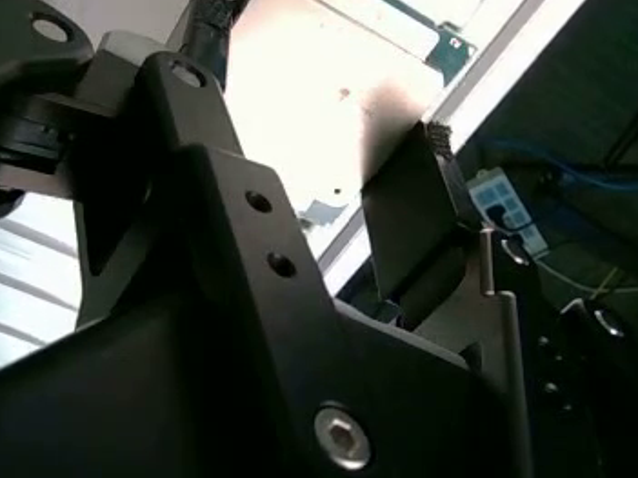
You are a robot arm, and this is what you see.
deeper object, point (69, 280) vs point (188, 111):
Point (69, 280)
point (46, 368) range from camera:
6.7 cm
distance from point (511, 389) to point (6, 31):
8.3 cm
point (511, 389) range from camera:
9.3 cm
spatial distance point (46, 368) to point (402, 471):
3.9 cm
